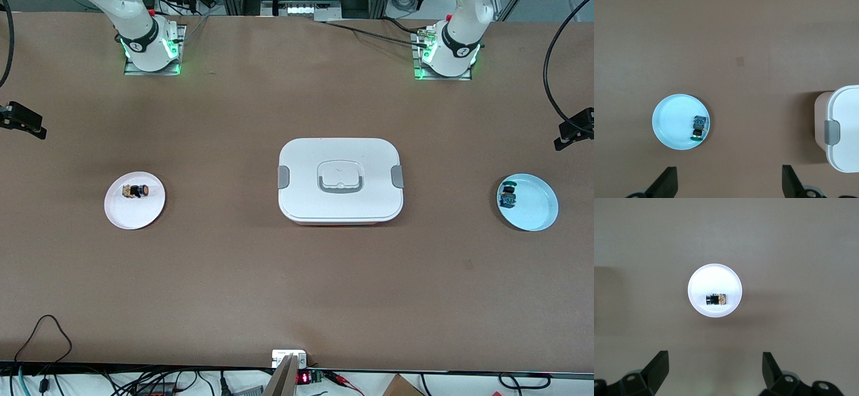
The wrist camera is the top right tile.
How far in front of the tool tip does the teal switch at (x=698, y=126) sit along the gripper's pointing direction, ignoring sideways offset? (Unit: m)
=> About 0.394 m
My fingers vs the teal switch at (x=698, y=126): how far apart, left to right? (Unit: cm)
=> Left 12.8 cm
